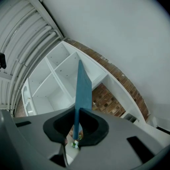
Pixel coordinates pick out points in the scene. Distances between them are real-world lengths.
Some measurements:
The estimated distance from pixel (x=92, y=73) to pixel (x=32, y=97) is 72 cm.
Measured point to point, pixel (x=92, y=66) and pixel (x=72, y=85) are 34 cm apart.
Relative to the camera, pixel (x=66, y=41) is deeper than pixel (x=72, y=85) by 30 cm.
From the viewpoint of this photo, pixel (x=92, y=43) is 59 cm away.
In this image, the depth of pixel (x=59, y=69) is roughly 41 cm.
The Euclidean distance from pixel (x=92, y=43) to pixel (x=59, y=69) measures 60 cm.
